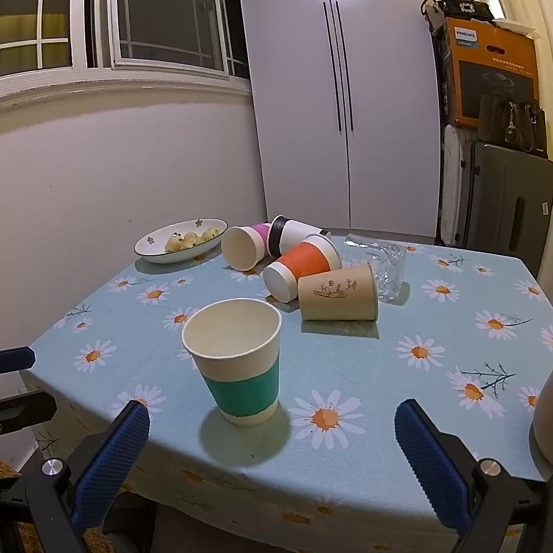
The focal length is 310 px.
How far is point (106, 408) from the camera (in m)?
0.28
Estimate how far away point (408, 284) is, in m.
0.42
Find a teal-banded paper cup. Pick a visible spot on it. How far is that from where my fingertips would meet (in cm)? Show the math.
Where the fingertips would meet: at (272, 405), depth ≈ 12.9 cm
Teal-banded paper cup: at (230, 338), depth ≈ 25.6 cm
Ahead = object depth − fingertip depth = 25.6 − 12.9 = 12.7 cm
Right of the fingertips ≈ -3.4 cm
Down from the fingertips ≈ -2.1 cm
Straight-line distance = √(ahead² + right² + down²) = √(12.7² + (-3.4)² + (-2.1)²) = 13.3 cm
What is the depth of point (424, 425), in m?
0.09
